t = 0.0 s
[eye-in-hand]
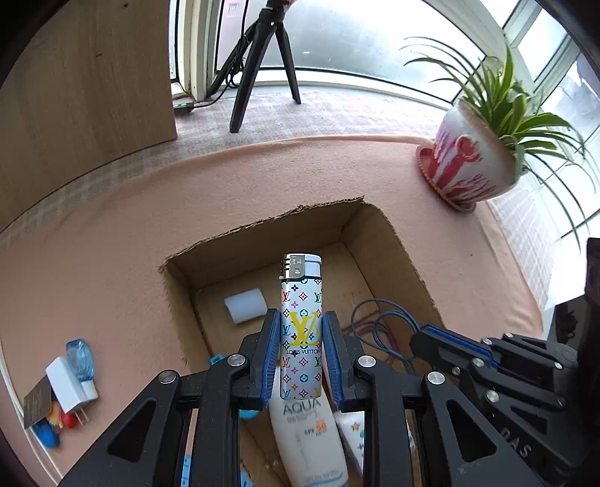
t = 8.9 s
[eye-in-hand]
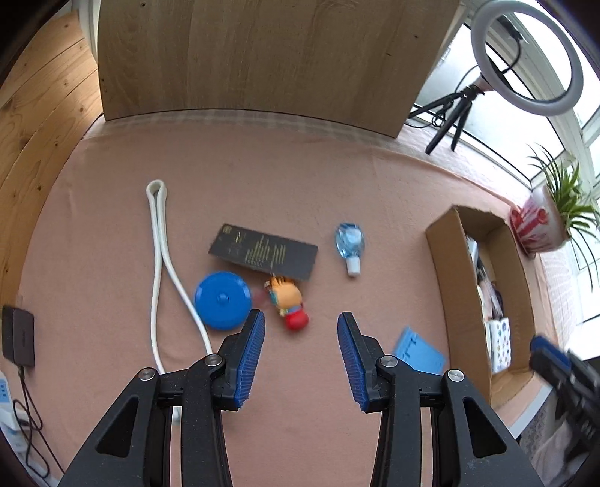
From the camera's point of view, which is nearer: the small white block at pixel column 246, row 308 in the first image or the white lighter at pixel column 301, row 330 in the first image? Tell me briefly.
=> The white lighter is closer to the camera.
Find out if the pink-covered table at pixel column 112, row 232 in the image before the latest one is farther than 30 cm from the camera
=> Nope
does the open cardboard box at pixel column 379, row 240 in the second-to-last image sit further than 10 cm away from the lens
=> Yep
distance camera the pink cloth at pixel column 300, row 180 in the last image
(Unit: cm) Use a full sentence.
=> The camera is 28.8 cm from the pink cloth at pixel column 300, row 180 in the last image.
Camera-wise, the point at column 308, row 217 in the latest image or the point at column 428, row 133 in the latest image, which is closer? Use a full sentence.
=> It's the point at column 308, row 217 in the latest image.
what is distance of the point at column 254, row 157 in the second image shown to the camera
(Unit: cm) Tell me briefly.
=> It's about 28.8 cm away.
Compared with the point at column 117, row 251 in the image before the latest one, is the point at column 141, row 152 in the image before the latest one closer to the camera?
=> Nope
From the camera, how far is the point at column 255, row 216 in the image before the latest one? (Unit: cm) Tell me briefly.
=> Close to 24.1 cm.
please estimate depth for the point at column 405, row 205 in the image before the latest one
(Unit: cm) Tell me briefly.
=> About 30.6 cm from the camera.
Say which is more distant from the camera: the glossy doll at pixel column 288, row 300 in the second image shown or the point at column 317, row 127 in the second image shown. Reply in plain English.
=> The point at column 317, row 127 in the second image shown, by depth.
